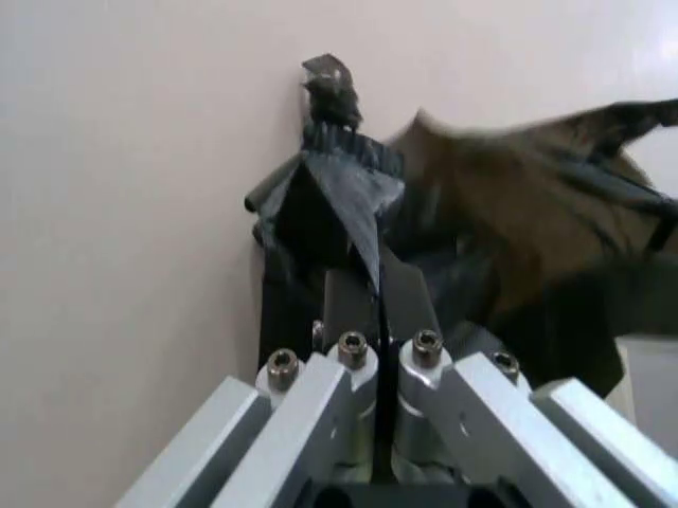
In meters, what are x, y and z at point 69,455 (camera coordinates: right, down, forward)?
(-0.223, 0.125, 0.286)

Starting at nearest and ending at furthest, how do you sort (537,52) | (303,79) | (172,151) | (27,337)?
(27,337), (172,151), (303,79), (537,52)

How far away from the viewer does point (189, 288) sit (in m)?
0.35

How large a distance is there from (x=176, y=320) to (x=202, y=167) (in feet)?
0.40

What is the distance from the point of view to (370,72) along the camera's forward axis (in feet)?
1.67

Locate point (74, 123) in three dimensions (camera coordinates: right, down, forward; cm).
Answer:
(-23.3, -8.9, 30.4)

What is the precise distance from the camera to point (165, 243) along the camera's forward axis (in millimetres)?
340

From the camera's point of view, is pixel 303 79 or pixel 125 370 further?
pixel 303 79

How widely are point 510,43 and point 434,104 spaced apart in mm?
309

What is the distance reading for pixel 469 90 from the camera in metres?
0.65

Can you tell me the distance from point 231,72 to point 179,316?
21.1cm

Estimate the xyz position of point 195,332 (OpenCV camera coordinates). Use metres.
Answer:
(-0.143, 0.059, 0.349)

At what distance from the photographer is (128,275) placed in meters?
0.32

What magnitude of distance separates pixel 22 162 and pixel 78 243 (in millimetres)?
63

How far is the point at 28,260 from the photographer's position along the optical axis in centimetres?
28.1

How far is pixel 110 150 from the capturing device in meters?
0.32

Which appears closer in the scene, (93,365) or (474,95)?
(93,365)

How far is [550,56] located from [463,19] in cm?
33.1

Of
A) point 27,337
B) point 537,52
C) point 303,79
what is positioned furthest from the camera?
point 537,52

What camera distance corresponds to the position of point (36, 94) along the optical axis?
0.953 ft

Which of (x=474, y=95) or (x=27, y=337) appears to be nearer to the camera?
(x=27, y=337)

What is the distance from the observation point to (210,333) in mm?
357

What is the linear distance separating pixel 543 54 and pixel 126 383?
0.97 m
